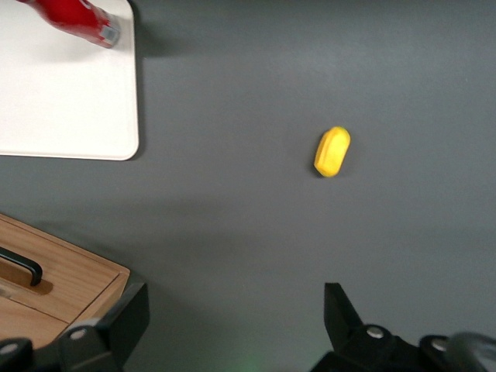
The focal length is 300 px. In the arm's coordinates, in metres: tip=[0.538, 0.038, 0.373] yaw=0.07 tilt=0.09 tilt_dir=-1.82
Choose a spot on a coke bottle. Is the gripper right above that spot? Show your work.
Coke bottle: at (76, 18)
Going straight down, the gripper lands at: (253, 170)
Error right in the picture ≈ -0.218 m
Error up in the picture ≈ 0.219 m
Picture right, in the arm's axes = (cos(yaw), sin(yaw)) = (cos(0.07), sin(0.07)) = (0.998, 0.070)
Picture up, in the arm's axes = (-sin(yaw), cos(yaw)) = (-0.070, 0.998)
Move = error right * picture right + error up * picture up = -0.218 * (0.998, 0.070) + 0.219 * (-0.070, 0.998) = (-0.233, 0.203) m
Target = tip + move = (0.538, 0.038) + (-0.233, 0.203) = (0.305, 0.241) m
Length of the move = sqrt((-0.233)^2 + 0.203^2) = 0.309 m
Lined up (within 0.02 m)? 0.309 >= 0.02, so no
